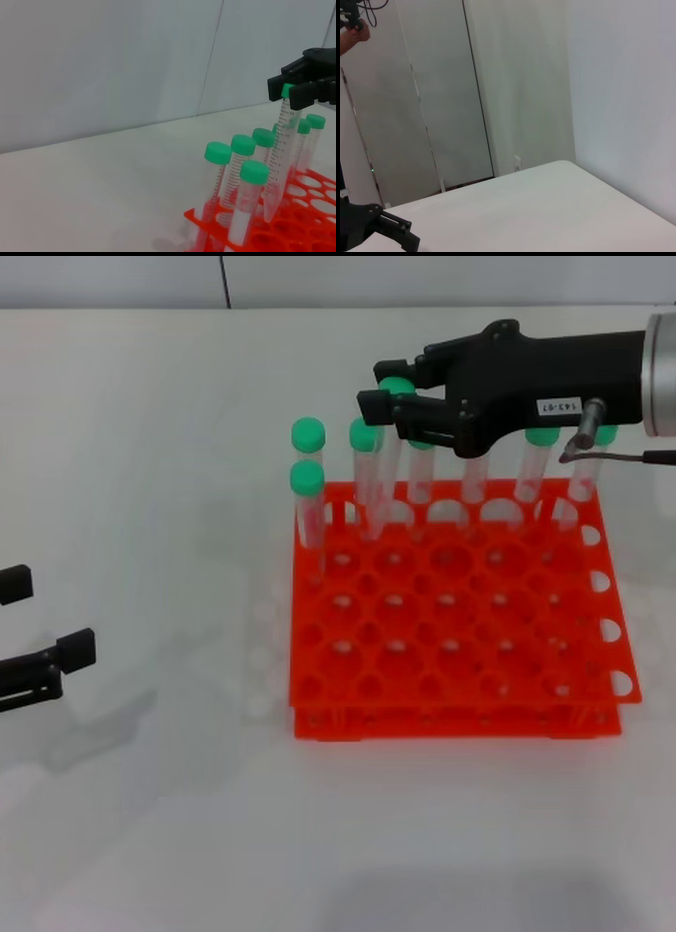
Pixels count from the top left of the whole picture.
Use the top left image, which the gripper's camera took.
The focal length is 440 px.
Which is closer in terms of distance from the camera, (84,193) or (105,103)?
(84,193)

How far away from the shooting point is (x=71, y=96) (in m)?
0.573

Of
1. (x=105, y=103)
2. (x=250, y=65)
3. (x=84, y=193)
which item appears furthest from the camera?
(x=250, y=65)

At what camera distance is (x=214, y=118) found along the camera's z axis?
0.782 m

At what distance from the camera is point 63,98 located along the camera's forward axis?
566mm

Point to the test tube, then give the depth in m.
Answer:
(280, 155), 0.386 m

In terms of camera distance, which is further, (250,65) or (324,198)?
(250,65)

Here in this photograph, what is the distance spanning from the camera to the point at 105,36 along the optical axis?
569 millimetres

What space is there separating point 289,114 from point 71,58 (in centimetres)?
29.1

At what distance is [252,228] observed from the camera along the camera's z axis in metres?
0.380

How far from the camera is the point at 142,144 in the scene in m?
0.624

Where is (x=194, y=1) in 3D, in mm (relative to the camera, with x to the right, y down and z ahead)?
(39, -184, 653)

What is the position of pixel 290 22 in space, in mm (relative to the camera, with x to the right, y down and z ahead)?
(238, -202, 859)

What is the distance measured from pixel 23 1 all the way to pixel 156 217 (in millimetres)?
268

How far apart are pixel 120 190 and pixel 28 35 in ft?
0.656

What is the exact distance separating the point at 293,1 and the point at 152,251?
1.973 feet

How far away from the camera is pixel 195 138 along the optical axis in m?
0.684

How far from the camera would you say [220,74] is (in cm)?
77.3
